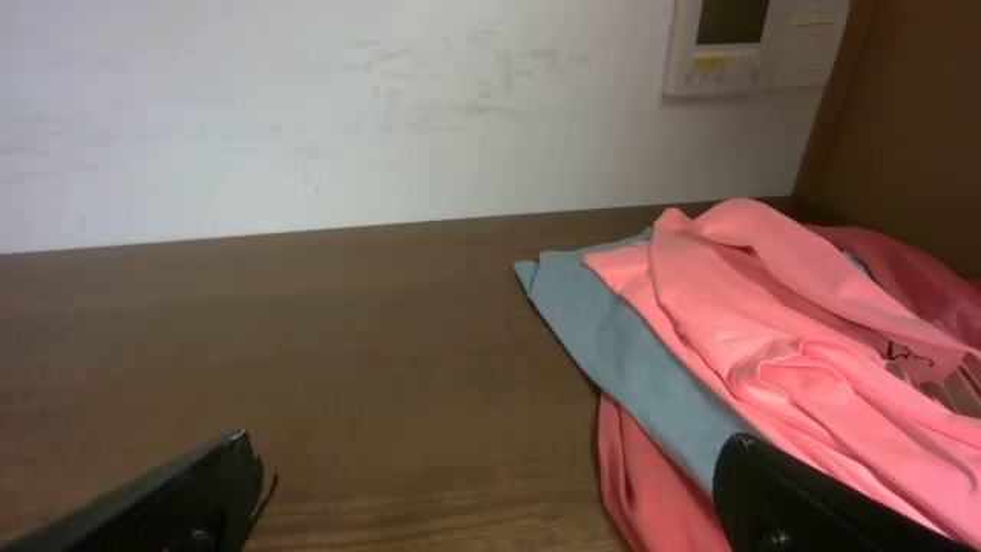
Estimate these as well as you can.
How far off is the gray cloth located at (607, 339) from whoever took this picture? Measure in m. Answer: approx. 0.392 meters
